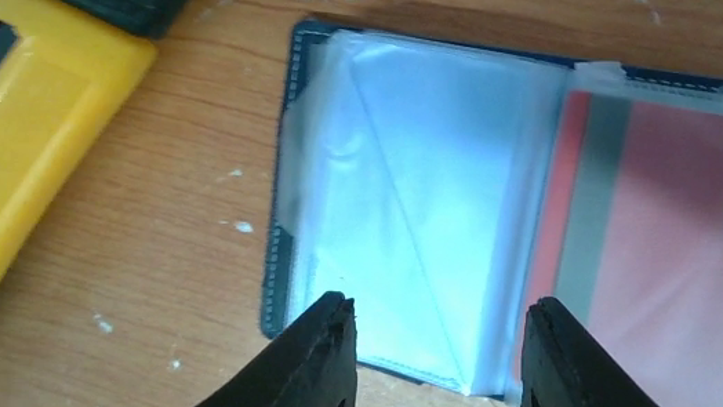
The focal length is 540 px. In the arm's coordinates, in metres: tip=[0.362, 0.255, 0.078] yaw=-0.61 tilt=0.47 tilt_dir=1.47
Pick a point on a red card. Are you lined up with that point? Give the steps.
Red card: at (672, 260)
Where the gripper would land: (493, 238)
Offset right in the image ≈ 0.045 m
Offset up in the image ≈ -0.002 m
Image right, in the arm's axes = (cos(yaw), sin(yaw)) = (cos(-0.61), sin(-0.61)) = (0.820, -0.573)
Image up, in the arm's axes = (-sin(yaw), cos(yaw)) = (0.573, 0.820)
Move = offset right × image right + offset up × image up = 0.045 × (0.820, -0.573) + (-0.002) × (0.573, 0.820) = (0.036, -0.027) m
New position = tip + move = (0.362, 0.255) + (0.036, -0.027) = (0.398, 0.228) m
Distance to move = √(0.036² + (-0.027)²) = 0.045 m
Lined up (within 0.02 m)? 0.045 ≥ 0.02, so no
